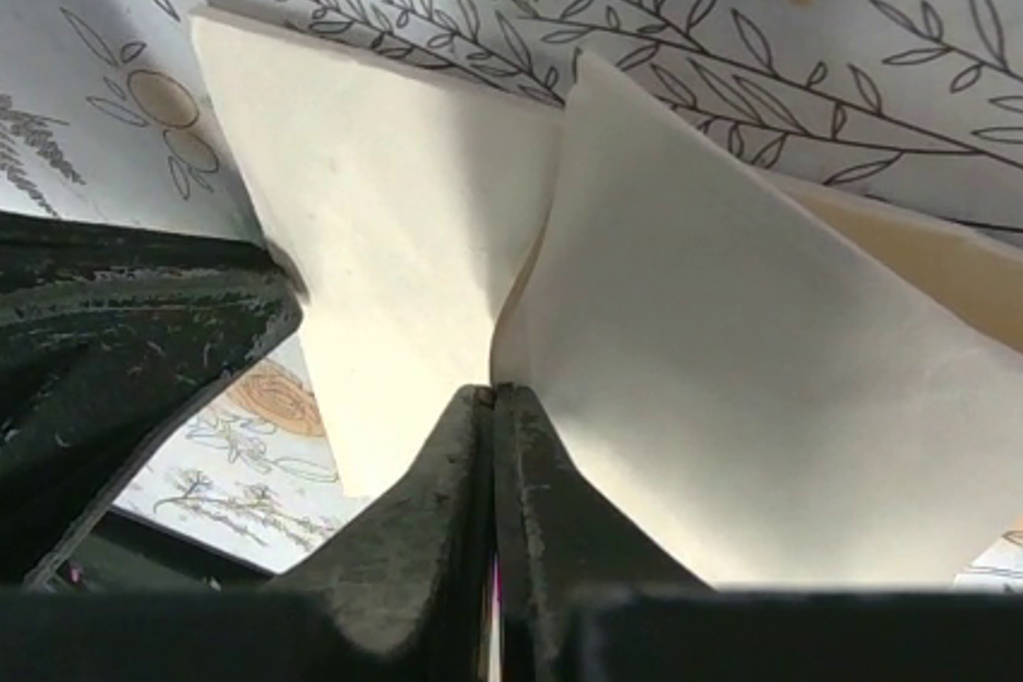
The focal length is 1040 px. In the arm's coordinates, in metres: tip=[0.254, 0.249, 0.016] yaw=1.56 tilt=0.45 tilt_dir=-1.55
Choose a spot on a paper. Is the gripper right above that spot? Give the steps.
Paper: at (820, 373)
Where the gripper would land: (535, 337)
Offset right in the picture ≈ 0.039 m
Offset up in the picture ≈ 0.038 m (as if seen from straight overhead; perspective puts the point's pixel below the landing spot)
Picture right, in the arm's axes = (cos(yaw), sin(yaw)) = (cos(1.56), sin(1.56)) = (0.011, 1.000)
Picture up, in the arm's axes = (-sin(yaw), cos(yaw)) = (-1.000, 0.011)
Move = offset right × picture right + offset up × picture up = 0.039 × (0.011, 1.000) + 0.038 × (-1.000, 0.011) = (-0.038, 0.039) m
Target = tip + move = (0.254, 0.249) + (-0.038, 0.039) = (0.216, 0.288) m
Distance to move = √((-0.038)² + 0.039²) = 0.054 m
Lined up (within 0.02 m)? 0.054 ≥ 0.02, so no
